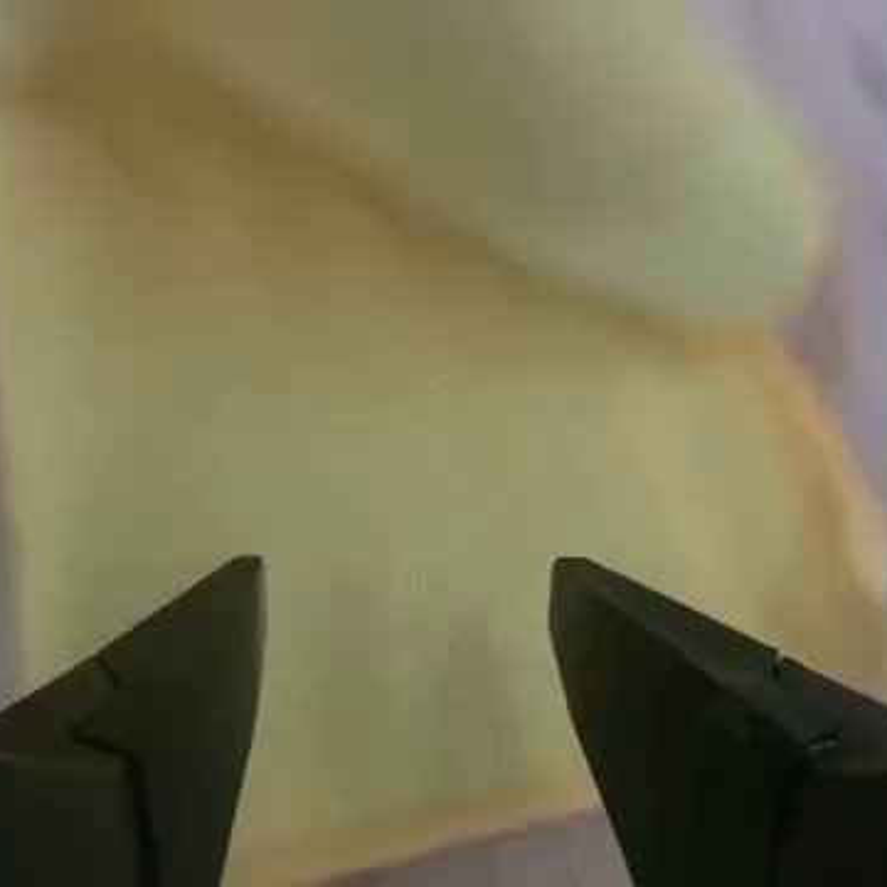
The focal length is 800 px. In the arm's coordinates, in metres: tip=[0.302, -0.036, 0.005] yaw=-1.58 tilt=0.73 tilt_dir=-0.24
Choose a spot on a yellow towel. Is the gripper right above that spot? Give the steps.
Yellow towel: at (316, 390)
Going straight down, the gripper lands at: (370, 607)
Offset right in the picture ≈ -0.010 m
Offset up in the picture ≈ 0.036 m
Picture right, in the arm's axes = (cos(yaw), sin(yaw)) = (cos(-1.58), sin(-1.58)) = (-0.009, -1.000)
Picture up, in the arm's axes = (-sin(yaw), cos(yaw)) = (1.000, -0.009)
Move = offset right × picture right + offset up × picture up = -0.010 × (-0.009, -1.000) + 0.036 × (1.000, -0.009) = (0.036, 0.010) m
Target = tip + move = (0.302, -0.036) + (0.036, 0.010) = (0.338, -0.026) m
Length of the move = √(0.036² + 0.010²) = 0.037 m
Lined up (within 0.02 m)? 0.037 ≥ 0.02, so no
